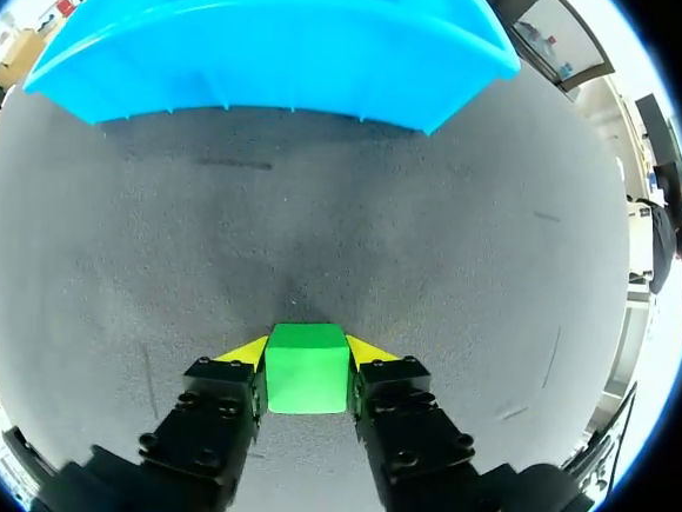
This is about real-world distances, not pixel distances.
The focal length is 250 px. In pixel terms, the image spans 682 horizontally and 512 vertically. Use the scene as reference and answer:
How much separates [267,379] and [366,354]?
36 millimetres

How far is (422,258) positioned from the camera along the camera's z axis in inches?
4.44

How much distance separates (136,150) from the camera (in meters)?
0.088

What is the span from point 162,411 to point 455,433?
0.141m

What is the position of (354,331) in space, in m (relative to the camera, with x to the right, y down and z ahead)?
(0.006, 0.033, 0.108)

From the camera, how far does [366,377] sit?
6.9 centimetres

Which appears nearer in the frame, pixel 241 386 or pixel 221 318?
pixel 241 386

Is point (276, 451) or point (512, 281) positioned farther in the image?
point (512, 281)

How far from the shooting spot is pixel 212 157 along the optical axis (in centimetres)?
9.7

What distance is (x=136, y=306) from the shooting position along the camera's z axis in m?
0.090

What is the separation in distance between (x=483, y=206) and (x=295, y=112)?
0.110 m

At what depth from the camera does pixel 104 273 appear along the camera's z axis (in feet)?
0.282

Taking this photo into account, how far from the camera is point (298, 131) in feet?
0.339

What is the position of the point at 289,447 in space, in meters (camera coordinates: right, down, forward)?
(-0.024, 0.104, 0.103)

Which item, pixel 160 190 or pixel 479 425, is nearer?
pixel 160 190

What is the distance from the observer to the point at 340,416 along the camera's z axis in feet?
0.351

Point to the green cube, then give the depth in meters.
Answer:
(306,377), 0.078 meters

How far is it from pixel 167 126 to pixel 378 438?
15.6 cm
